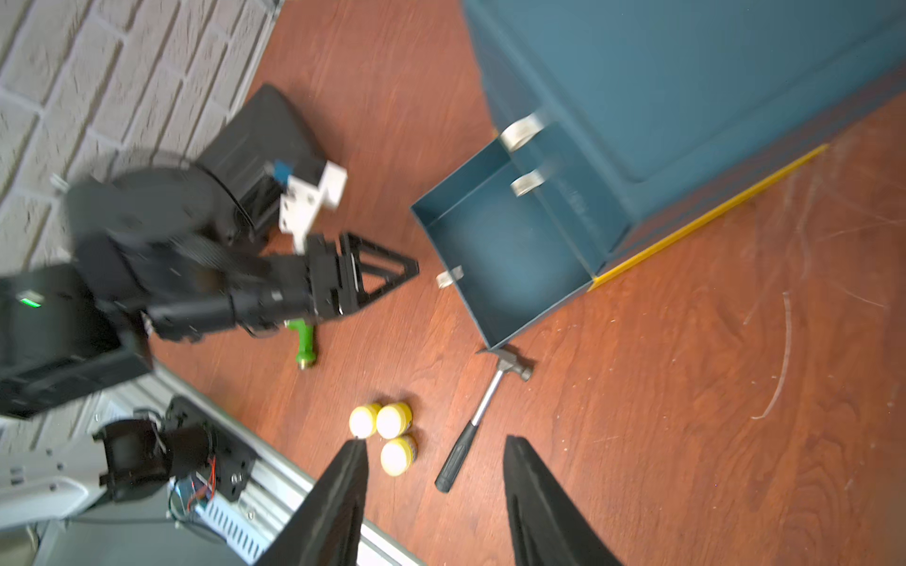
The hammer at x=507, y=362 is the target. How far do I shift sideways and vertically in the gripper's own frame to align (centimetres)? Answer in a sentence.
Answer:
The gripper should go 7.7 cm to the right and 15.1 cm down.
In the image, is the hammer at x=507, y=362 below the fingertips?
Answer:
No.
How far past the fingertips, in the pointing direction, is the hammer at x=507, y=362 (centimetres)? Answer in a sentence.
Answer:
In the pointing direction, the distance still to close between the jaws and the hammer at x=507, y=362 is 21.8 cm.
